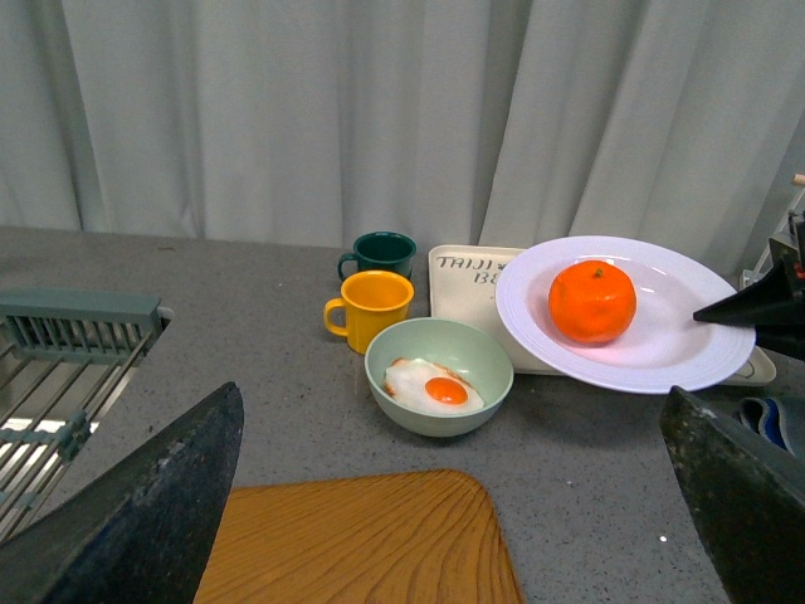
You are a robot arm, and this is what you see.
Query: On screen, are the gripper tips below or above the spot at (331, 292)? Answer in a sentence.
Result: The gripper tips appear below the spot at (331, 292) in the picture.
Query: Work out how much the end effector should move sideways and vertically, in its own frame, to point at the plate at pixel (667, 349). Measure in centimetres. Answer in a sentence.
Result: To line the gripper up with the plate at pixel (667, 349) in its own frame, it should move 21.4cm right and 17.2cm down.
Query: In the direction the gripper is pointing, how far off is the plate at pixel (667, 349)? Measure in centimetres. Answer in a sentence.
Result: Measured along the approach axis, the fingertips are short of the plate at pixel (667, 349) by 26.8cm.
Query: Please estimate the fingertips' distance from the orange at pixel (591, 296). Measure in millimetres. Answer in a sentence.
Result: Distance from the claw tips to the orange at pixel (591, 296) is estimated at 354mm.
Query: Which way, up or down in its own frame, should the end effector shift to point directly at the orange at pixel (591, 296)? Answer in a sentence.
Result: In the gripper's own frame, the vertical direction toward the orange at pixel (591, 296) is down.
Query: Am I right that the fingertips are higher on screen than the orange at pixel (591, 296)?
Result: No.
